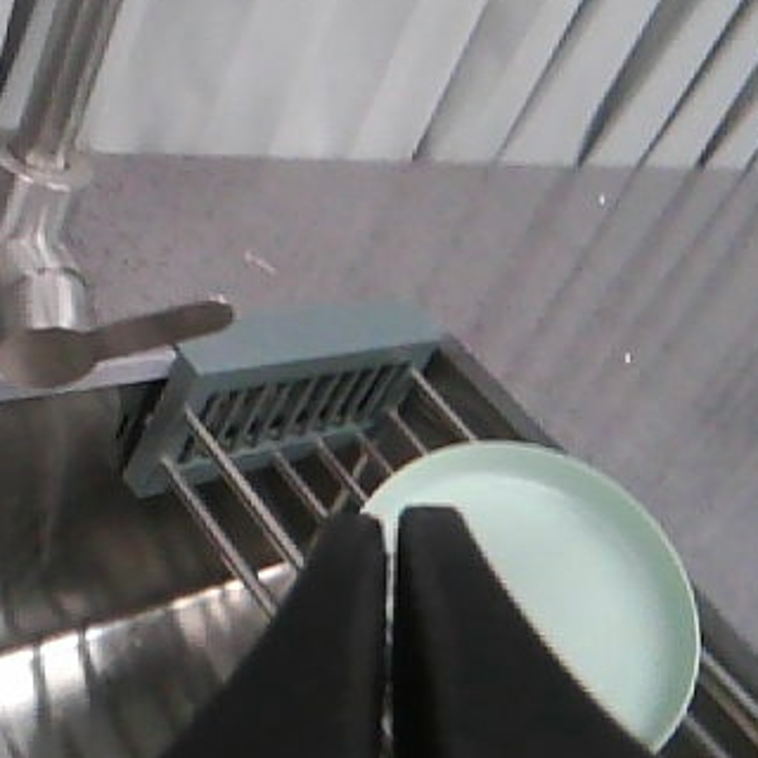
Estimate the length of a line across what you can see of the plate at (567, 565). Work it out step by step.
Real size ≈ 17.0 cm
Opposite edges: (426, 456), (698, 665)
Size in pixels = sqrt((698 - 426)^2 + (665 - 456)^2) = 343 px
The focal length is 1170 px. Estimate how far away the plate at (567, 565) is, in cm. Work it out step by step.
Distance from the camera = focal length * real size / size in pixels = 1170 * 17.0 / 343 = 58.0 cm
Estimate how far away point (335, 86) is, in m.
0.797
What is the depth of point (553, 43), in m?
0.915
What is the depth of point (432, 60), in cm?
83.7
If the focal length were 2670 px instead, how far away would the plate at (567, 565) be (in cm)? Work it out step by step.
Distance from the camera = focal length * real size / size in pixels = 2670 * 17.0 / 343 = 132.3 cm
